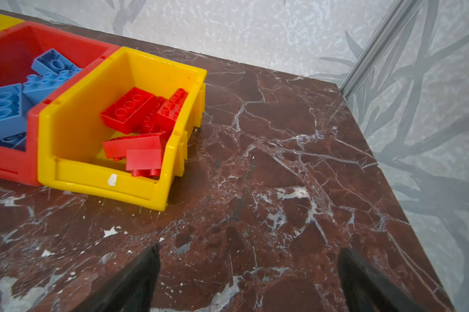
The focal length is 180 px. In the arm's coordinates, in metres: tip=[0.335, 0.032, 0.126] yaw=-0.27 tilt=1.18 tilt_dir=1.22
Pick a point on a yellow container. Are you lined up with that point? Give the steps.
Yellow container: pixel (75, 167)
Where the gripper would land if it went straight down: (221, 286)
Error right in the picture ≈ -0.151 m
Error up in the picture ≈ 0.082 m
Picture right, in the arm's axes = (cos(yaw), sin(yaw)) = (cos(-0.27), sin(-0.27)) = (0.964, -0.267)
Picture up, in the arm's axes = (-sin(yaw), cos(yaw)) = (0.267, 0.964)
Move = error right × picture right + error up × picture up = -0.151 × (0.964, -0.267) + 0.082 × (0.267, 0.964) = (-0.124, 0.119) m
Goal = tip + move = (0.335, 0.032) + (-0.124, 0.119) = (0.211, 0.151) m
Length of the move = √((-0.124)² + 0.119²) = 0.172 m
Lined up (within 0.02 m)? 0.172 ≥ 0.02, so no
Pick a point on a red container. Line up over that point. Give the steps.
Red container: pixel (28, 39)
Where the gripper would land if it went straight down: (221, 286)
Error right in the picture ≈ -0.276 m
Error up in the picture ≈ 0.238 m
Picture right, in the arm's axes = (cos(yaw), sin(yaw)) = (cos(-0.27), sin(-0.27)) = (0.964, -0.267)
Picture up, in the arm's axes = (-sin(yaw), cos(yaw)) = (0.267, 0.964)
Move = error right × picture right + error up × picture up = -0.276 × (0.964, -0.267) + 0.238 × (0.267, 0.964) = (-0.203, 0.303) m
Goal = tip + move = (0.335, 0.032) + (-0.203, 0.303) = (0.132, 0.335) m
Length of the move = √((-0.203)² + 0.303²) = 0.365 m
Lined up already (within 0.02 m)? 0.365 ≥ 0.02, so no
